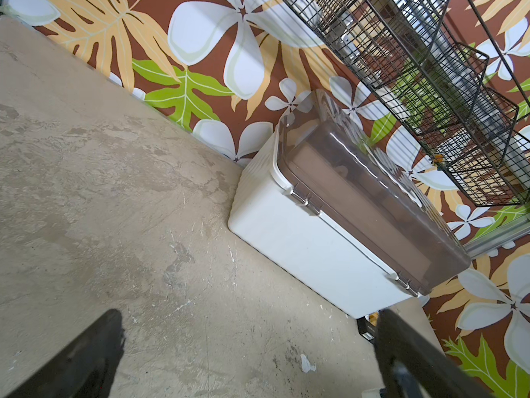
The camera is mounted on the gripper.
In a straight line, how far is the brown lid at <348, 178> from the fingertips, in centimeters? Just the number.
27.7
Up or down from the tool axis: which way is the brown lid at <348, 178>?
down
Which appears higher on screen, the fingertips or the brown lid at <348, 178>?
the brown lid at <348, 178>
